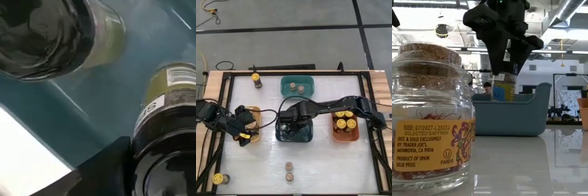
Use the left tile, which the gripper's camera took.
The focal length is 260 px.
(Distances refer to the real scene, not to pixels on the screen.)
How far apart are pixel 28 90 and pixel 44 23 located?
10.1 centimetres

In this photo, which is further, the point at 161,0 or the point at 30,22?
the point at 161,0

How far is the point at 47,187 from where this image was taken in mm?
69

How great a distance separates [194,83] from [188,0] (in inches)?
3.35

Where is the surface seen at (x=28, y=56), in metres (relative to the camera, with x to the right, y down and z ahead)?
(-0.027, -0.016, 0.113)

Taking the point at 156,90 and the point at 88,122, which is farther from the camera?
the point at 88,122

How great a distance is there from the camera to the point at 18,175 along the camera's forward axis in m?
0.262

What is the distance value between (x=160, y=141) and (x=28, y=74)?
63 millimetres

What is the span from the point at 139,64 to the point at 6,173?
163 millimetres

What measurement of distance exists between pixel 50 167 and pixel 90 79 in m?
0.093

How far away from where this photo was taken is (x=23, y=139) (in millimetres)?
252

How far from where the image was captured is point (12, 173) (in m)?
0.264

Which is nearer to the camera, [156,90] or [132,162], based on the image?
[132,162]

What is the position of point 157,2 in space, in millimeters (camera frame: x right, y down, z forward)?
(44, -71, 189)

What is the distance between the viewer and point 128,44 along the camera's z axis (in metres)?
0.203

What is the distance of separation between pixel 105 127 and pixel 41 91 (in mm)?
57

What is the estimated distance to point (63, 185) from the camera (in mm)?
69

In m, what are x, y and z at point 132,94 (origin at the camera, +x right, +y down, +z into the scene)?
(0.028, -0.003, 0.212)

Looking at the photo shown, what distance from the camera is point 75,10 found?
0.346 ft

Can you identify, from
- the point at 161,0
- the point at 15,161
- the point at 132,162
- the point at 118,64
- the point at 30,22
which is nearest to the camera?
the point at 132,162

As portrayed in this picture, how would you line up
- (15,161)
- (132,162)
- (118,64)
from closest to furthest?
(132,162) < (118,64) < (15,161)

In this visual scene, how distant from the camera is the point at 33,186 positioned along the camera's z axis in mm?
261

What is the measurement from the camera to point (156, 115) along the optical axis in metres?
0.095
